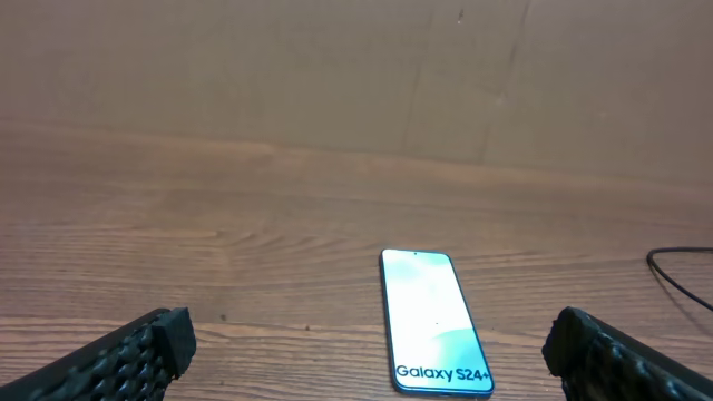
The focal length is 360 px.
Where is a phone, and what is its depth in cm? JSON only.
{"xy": [439, 363], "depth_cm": 27.3}
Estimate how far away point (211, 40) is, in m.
0.531
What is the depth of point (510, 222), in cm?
48.7
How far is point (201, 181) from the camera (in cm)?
47.4
